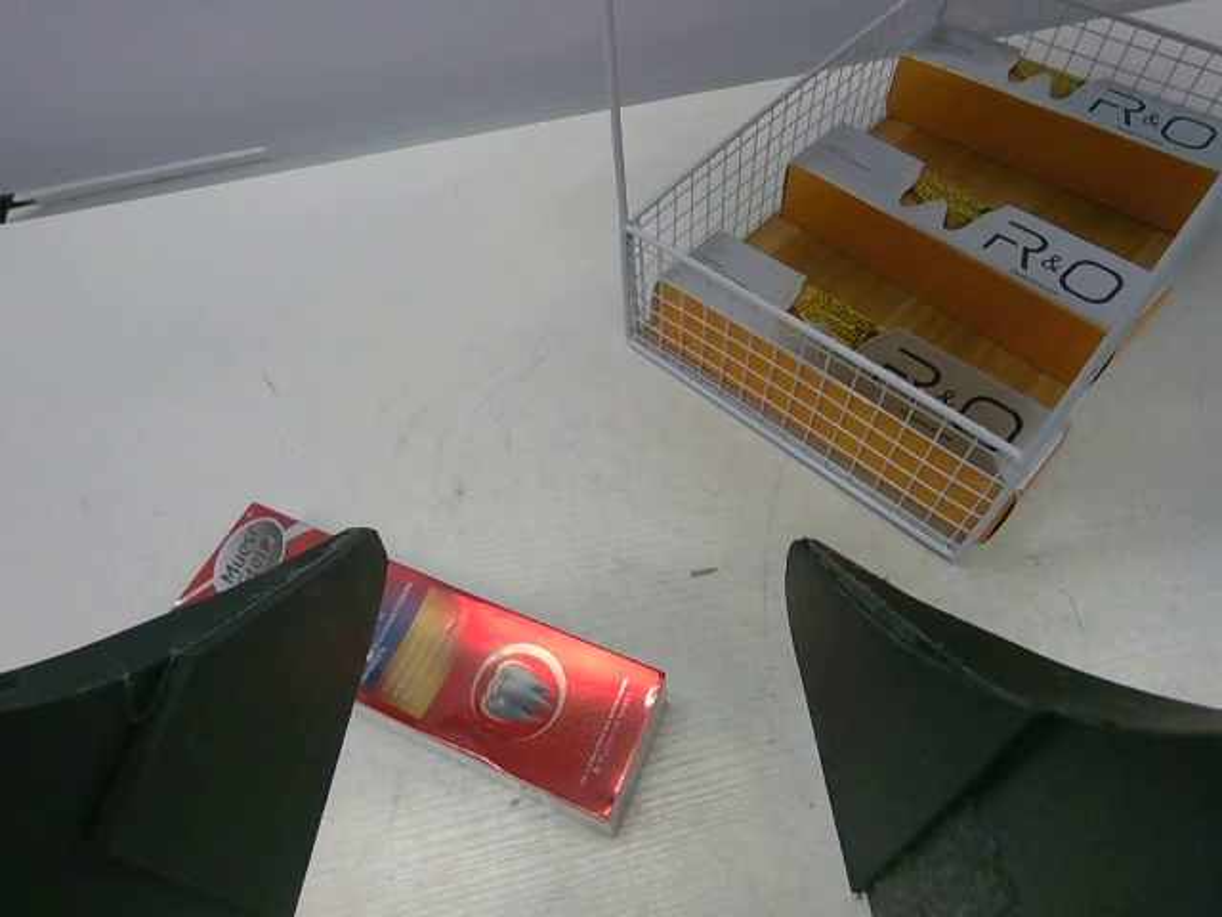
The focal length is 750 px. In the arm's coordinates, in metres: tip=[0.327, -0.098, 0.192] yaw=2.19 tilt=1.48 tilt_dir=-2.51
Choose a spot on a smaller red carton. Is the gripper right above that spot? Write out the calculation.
Smaller red carton: pixel (558, 715)
Where the gripper would land: (618, 733)
Gap right in the image ≈ -0.021 m
Gap up in the image ≈ 0.006 m
Image right, in the arm's axes = (cos(yaw), sin(yaw)) = (cos(2.19), sin(2.19)) = (-0.580, 0.814)
Image up, in the arm's axes = (-sin(yaw), cos(yaw)) = (-0.814, -0.580)
Move = gap right × image right + gap up × image up = -0.021 × (-0.580, 0.814) + 0.006 × (-0.814, -0.580) = (0.007, -0.021) m
New position = tip + move = (0.327, -0.098) + (0.007, -0.021) = (0.334, -0.119) m
Distance to move = √(0.007² + (-0.021)²) = 0.022 m
Lined up (within 0.02 m)? 0.022 ≥ 0.02, so no
